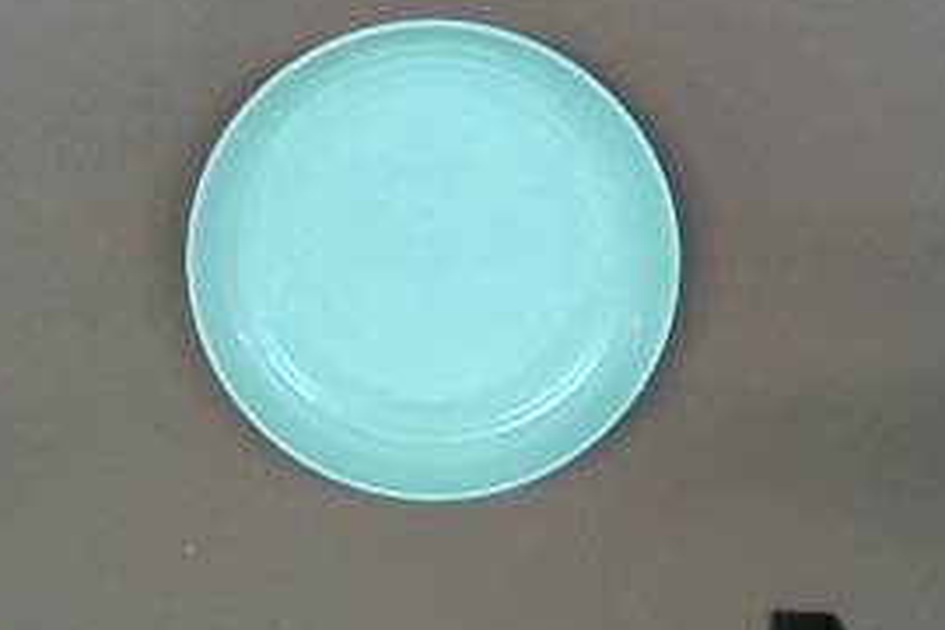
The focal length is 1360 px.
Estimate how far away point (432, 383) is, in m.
0.573
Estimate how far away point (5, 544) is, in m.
0.596
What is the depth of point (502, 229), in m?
0.562
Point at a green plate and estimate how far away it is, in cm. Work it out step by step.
Position in the image: (432, 260)
Opposite edges: (198, 193), (669, 328)
Span in pixels = sqrt((669 - 198)**2 + (328 - 193)**2) = 490 px
Actual span ~ 19.8 cm
Depth = focal length * actual span / span in pixels = 1360 * 19.8 / 490 = 55.0 cm
